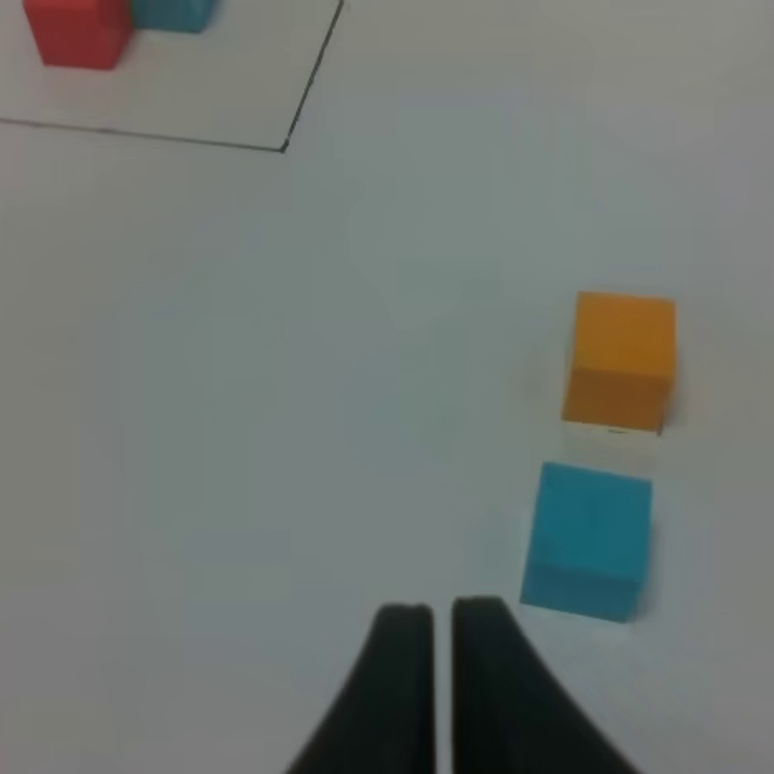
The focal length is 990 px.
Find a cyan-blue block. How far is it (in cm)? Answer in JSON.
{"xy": [589, 544], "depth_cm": 35.1}
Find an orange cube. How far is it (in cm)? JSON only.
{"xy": [622, 371], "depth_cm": 39.2}
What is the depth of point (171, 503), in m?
0.40
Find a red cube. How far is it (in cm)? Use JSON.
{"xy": [83, 33], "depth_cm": 53.7}
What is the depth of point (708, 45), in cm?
57.3
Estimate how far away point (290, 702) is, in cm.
35.4
